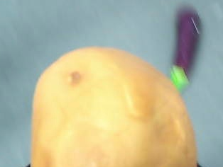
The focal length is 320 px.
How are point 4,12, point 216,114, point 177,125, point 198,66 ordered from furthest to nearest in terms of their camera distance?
point 4,12 > point 198,66 > point 216,114 > point 177,125

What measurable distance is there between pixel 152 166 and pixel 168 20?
0.56 m

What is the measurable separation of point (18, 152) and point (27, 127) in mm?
42

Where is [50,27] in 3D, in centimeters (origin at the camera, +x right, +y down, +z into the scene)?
(-11.2, -10.4, 60.5)

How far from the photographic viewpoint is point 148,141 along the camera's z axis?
0.09m

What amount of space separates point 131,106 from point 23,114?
1.503ft

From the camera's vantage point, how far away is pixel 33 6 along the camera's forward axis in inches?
24.67

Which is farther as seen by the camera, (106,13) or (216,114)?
(106,13)

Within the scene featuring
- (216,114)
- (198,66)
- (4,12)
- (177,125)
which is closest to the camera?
(177,125)

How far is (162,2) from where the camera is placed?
643mm

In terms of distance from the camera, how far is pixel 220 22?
62.4cm

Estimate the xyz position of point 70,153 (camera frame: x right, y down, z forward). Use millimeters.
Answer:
(-11, 19, 86)

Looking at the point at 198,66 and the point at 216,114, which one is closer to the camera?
the point at 216,114

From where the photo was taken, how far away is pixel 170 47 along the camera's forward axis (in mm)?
593

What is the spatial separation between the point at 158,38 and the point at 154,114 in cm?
52.4

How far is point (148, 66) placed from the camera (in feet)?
0.35

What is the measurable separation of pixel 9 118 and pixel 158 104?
1.510 ft

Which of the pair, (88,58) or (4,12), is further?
(4,12)

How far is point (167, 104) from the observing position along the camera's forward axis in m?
0.10

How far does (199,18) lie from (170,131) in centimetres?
57.2

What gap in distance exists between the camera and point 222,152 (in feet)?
1.65

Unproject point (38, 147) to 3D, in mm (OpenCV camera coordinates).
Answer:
(-22, 19, 95)

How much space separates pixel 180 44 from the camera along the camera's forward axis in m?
0.56
